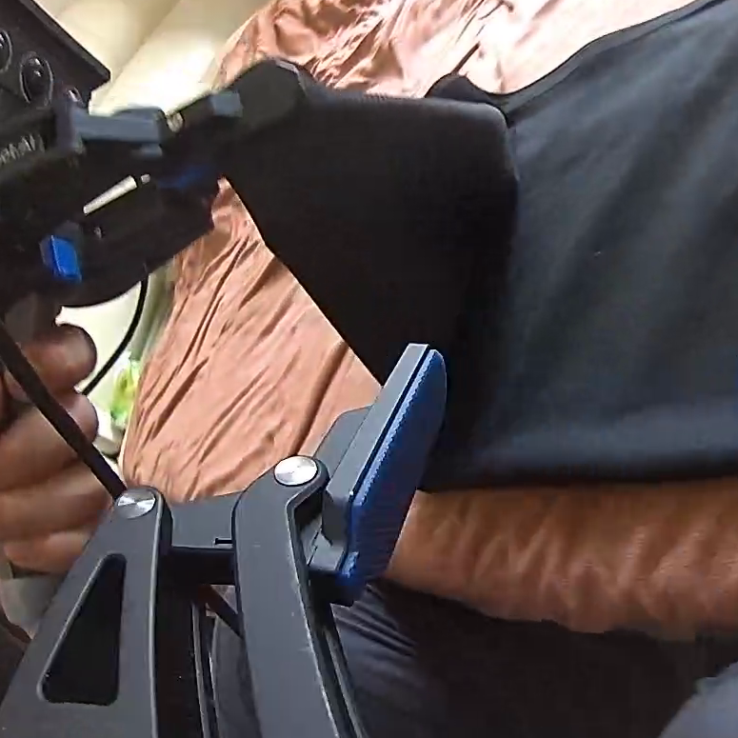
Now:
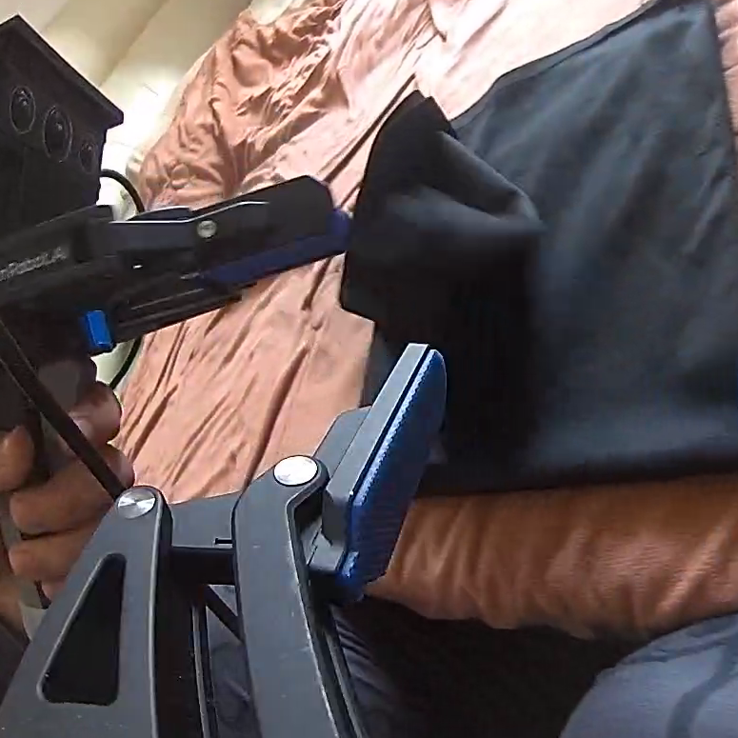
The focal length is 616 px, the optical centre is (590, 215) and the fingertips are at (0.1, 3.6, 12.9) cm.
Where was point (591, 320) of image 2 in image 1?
[700, 302]
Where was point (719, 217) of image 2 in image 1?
out of view
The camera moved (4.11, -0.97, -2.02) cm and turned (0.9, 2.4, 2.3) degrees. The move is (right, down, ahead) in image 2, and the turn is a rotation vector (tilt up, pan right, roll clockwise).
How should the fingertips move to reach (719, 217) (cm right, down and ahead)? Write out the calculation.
Match in image 1: out of view, so can't triangulate
Depth by eye ~ 26.6 cm
Right of the camera = (x - centre x) * depth / focal length = (719 - 590) * 26.6 / 616 = 5.6 cm
Down from the camera = (y - centre y) * depth / focal length = (217 - 215) * 26.6 / 616 = 0.1 cm
Offset = (right, down, depth) - fingertips = (5.6, 0.1, 26.6) - (0.1, 3.6, 12.9) = (5.5, -3.5, 13.7) cm
Would closing now pinch that exact spot? no
